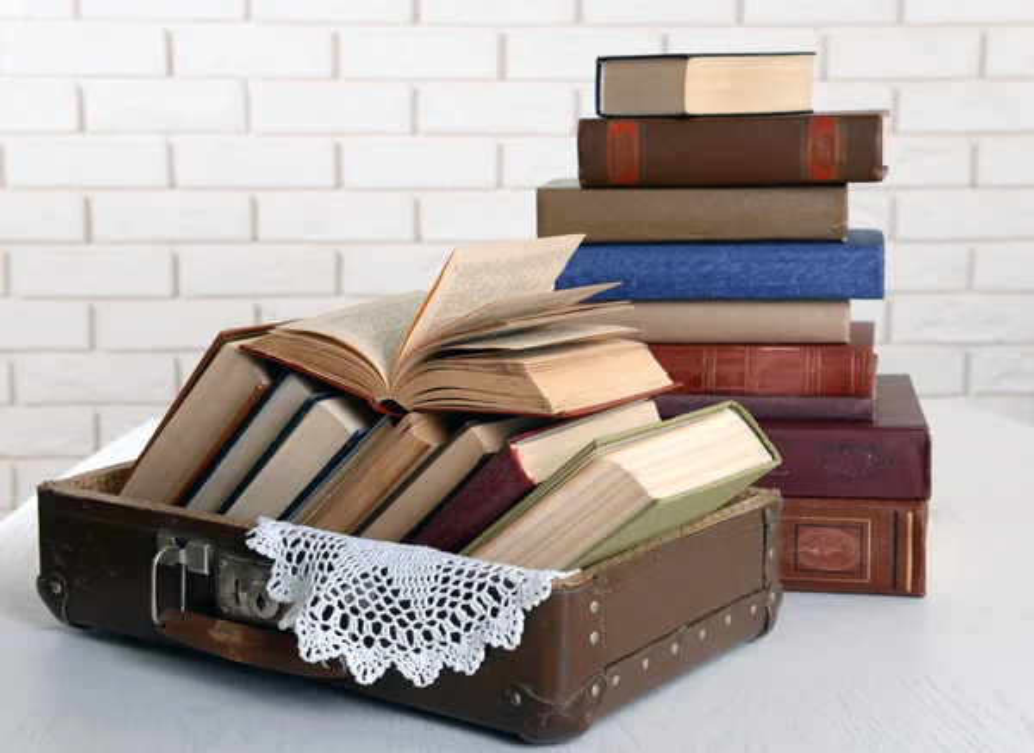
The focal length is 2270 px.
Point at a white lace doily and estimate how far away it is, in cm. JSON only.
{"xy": [393, 602], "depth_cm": 129.1}
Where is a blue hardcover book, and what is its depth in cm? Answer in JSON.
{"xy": [733, 271], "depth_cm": 160.3}
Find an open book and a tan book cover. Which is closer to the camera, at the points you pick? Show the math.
Open book: at (476, 340), depth ≈ 139.7 cm
Tan book cover: at (693, 212), depth ≈ 161.4 cm
Comparison: 139.7 < 161.4
Closer: open book
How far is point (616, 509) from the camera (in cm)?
127.8
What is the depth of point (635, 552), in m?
1.319
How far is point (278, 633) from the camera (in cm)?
134.4
